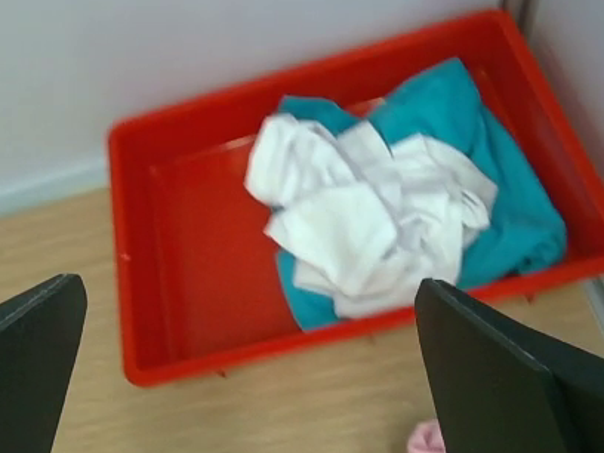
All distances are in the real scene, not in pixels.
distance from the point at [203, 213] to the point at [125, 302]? 0.153 m
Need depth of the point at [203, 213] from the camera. 0.643 m
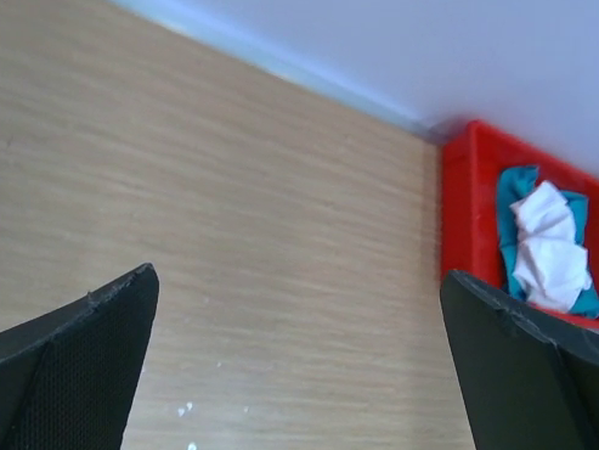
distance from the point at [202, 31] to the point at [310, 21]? 0.140 m
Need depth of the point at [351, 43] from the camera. 0.634 m
